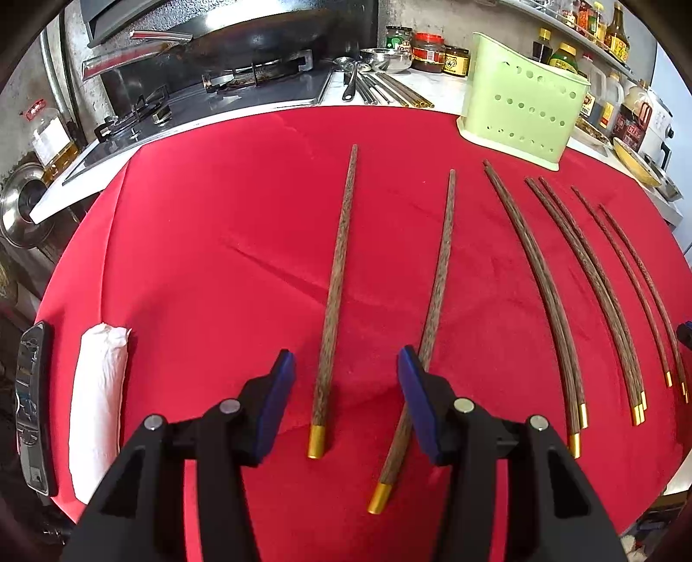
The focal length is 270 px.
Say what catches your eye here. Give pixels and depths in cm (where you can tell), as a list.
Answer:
- stove [182,100]: 43.6 cm
- green perforated utensil holder [523,100]: 17.9 cm
- rolled white towel [97,398]
- red cloth [216,225]: 18.3 cm

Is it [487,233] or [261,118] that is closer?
[487,233]

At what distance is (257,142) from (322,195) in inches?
5.33

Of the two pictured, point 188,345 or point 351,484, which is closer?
point 351,484

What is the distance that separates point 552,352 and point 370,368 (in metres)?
0.114

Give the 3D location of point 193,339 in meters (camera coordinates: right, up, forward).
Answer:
(-0.088, -0.028, 0.136)

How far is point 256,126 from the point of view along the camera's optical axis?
0.910ft

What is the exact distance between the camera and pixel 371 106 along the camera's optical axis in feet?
0.963

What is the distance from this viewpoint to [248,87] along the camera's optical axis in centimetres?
38.5

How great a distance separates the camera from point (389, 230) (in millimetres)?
173

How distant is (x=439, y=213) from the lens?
0.182 metres

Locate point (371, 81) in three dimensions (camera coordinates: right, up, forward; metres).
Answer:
(0.049, 0.395, 0.387)

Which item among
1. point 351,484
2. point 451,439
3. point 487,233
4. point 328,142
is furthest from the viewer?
point 328,142

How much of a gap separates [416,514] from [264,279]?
0.153 meters

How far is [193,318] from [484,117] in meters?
0.333

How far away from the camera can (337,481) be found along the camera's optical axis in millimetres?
98

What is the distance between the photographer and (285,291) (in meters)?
0.151

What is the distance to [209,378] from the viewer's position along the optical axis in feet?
0.408
